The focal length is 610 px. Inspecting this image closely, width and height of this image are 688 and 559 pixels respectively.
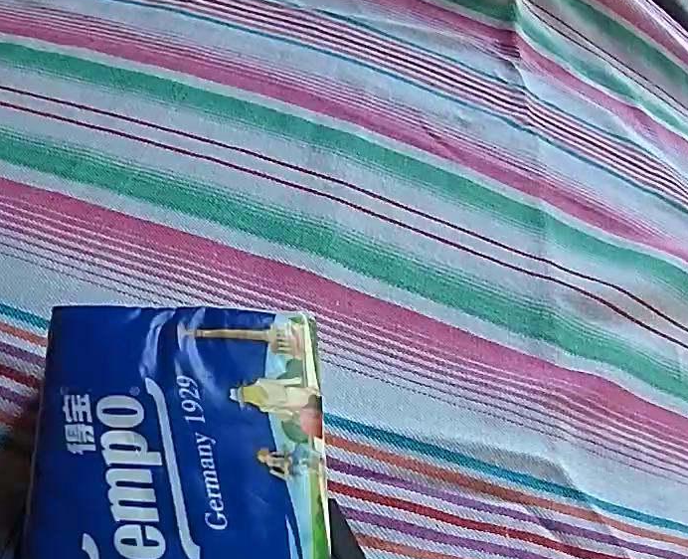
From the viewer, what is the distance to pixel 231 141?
18.3 cm

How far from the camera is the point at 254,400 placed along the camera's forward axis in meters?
0.11

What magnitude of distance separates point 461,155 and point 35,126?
0.14m

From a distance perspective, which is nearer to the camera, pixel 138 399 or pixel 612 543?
pixel 138 399

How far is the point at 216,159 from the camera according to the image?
17.6 centimetres

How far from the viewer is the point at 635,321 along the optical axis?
19.6cm

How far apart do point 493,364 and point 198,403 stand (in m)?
0.09

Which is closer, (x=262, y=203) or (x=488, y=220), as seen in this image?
(x=262, y=203)

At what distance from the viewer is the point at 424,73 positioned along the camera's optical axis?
0.789 ft

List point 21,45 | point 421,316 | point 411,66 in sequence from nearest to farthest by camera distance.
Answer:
point 421,316 → point 21,45 → point 411,66

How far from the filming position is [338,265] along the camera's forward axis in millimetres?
167

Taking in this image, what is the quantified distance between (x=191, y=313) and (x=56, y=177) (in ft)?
0.24

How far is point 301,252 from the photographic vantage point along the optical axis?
0.17 metres

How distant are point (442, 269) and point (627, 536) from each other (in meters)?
0.09

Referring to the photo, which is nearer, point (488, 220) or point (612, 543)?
point (612, 543)

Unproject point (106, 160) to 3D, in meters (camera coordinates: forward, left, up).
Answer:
(0.164, 0.066, 0.035)

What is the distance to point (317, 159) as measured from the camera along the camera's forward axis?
190 millimetres

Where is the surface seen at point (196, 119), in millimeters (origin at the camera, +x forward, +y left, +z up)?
(185, 44, 51)

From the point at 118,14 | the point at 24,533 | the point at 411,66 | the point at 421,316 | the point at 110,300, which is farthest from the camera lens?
the point at 411,66

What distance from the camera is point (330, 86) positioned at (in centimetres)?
21.6

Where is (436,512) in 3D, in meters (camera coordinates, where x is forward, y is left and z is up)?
(0.133, -0.023, -0.052)
